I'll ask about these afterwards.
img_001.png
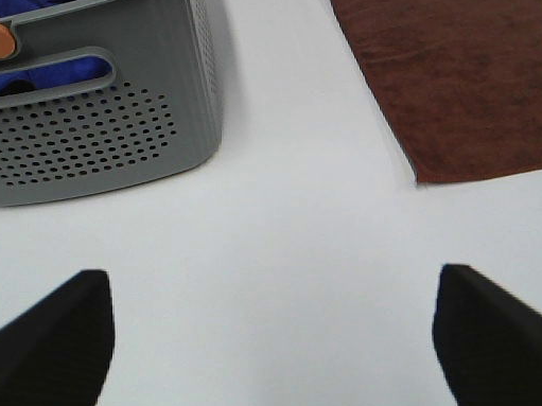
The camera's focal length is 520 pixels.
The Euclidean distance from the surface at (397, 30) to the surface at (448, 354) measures 520 millimetres.
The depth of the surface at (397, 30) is 574 millimetres.
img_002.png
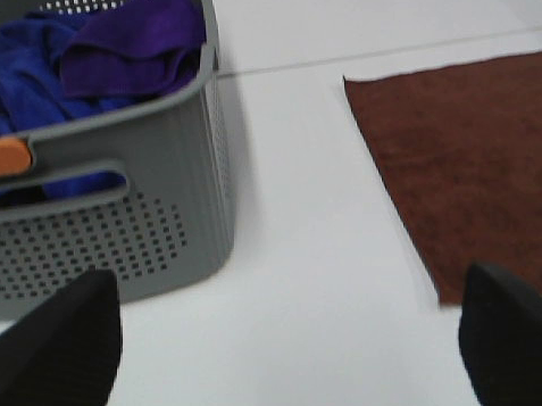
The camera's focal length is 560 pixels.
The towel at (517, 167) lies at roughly 550 millimetres from the camera.
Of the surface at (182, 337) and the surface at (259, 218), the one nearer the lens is the surface at (182, 337).
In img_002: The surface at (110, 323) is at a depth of 118 millimetres.
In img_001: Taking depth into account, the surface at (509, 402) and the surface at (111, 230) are 401 millimetres apart.
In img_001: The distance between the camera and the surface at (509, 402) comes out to 92 millimetres.
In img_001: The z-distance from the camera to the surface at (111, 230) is 452 millimetres.
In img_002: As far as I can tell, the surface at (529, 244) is 487 millimetres from the camera.
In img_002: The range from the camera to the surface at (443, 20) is 774 millimetres.
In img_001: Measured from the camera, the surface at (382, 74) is 534 millimetres away.
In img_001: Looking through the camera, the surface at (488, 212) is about 426 millimetres away.
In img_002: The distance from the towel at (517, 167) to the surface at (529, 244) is 97 millimetres.
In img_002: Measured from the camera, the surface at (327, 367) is 432 millimetres away.
